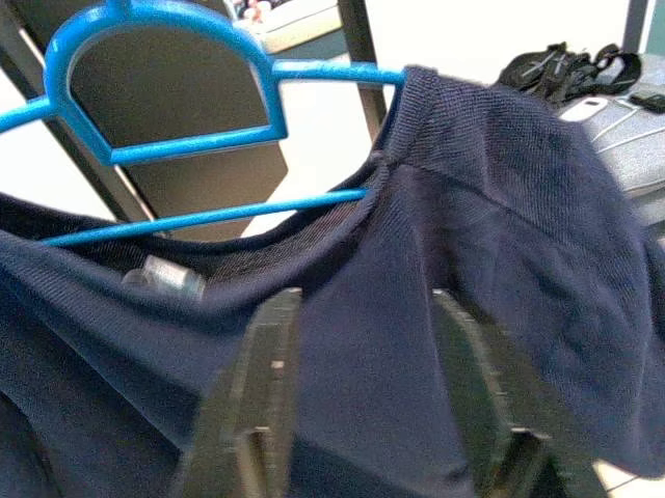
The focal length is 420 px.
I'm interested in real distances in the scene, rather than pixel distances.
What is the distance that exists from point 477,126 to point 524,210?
0.036m

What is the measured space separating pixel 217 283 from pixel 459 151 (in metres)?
0.107

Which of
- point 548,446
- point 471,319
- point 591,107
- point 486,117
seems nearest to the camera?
point 548,446

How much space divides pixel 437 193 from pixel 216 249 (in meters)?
0.093

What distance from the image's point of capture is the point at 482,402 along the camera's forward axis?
0.249 ft

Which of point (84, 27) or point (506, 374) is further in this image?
point (84, 27)

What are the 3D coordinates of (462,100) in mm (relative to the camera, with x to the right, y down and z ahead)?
(43, -46, 133)

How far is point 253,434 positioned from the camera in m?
0.068

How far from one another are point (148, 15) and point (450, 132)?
9.9cm

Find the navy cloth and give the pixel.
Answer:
[416,260]

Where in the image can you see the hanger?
(188,62)

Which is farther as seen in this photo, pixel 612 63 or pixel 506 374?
pixel 612 63

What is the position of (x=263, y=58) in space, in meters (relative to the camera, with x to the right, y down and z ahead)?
(-0.020, -0.056, 0.126)

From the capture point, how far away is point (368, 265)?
161mm

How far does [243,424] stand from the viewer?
68 mm

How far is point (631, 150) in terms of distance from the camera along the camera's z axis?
827mm

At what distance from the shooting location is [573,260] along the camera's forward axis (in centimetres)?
15.0

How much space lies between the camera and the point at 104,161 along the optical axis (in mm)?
155

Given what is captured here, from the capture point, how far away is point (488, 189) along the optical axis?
0.469ft
